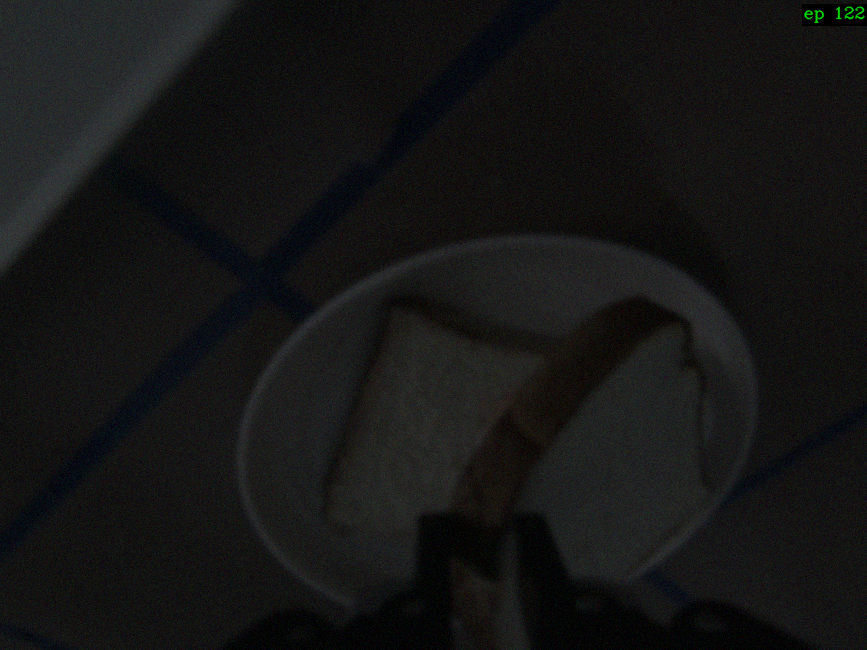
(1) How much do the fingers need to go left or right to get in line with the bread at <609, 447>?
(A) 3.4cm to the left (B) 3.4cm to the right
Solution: B
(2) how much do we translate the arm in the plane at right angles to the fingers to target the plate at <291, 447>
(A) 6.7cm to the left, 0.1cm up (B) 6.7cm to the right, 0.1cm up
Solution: A
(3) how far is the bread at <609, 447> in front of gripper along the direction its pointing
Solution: 1.0cm
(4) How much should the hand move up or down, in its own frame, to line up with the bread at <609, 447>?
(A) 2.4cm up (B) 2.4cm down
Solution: A
